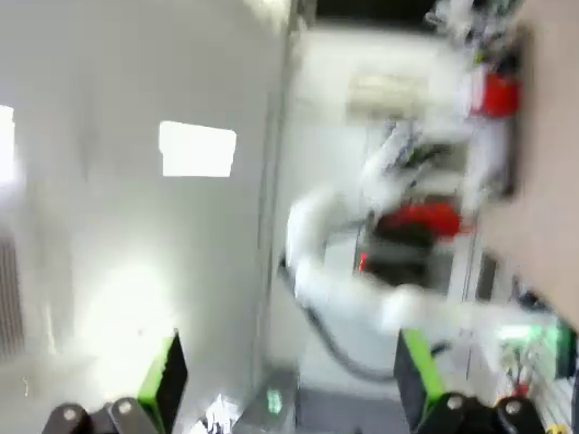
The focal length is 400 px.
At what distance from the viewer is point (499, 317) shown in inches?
33.89

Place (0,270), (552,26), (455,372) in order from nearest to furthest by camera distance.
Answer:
(552,26)
(0,270)
(455,372)

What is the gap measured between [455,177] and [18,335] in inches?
168.39

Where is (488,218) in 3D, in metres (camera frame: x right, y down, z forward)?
(0.522, 0.001, 0.949)

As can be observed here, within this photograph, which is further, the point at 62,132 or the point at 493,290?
the point at 493,290

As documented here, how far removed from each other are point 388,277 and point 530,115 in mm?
4223

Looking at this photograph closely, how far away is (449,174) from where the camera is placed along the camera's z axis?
412.6 cm

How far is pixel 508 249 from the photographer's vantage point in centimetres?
74.7

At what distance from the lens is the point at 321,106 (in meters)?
4.55

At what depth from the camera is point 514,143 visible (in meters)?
0.74

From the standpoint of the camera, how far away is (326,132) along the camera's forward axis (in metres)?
4.57

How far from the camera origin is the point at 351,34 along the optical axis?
4.29m

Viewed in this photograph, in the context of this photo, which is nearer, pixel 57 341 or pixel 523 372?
pixel 57 341

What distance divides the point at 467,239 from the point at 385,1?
2936 mm

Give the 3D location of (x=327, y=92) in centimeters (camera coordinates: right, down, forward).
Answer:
(45.5, -146.7, 449.4)

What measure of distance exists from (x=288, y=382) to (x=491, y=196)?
4.84 metres

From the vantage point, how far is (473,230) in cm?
415.5

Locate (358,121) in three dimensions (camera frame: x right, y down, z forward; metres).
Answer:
(0.793, -1.092, 4.413)

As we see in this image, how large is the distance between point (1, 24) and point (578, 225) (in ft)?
3.13

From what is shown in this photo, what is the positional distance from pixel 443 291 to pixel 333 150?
2.16 m

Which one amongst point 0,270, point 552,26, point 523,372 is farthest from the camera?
point 523,372

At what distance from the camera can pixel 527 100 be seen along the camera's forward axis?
66.6 centimetres

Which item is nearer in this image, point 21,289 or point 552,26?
point 552,26
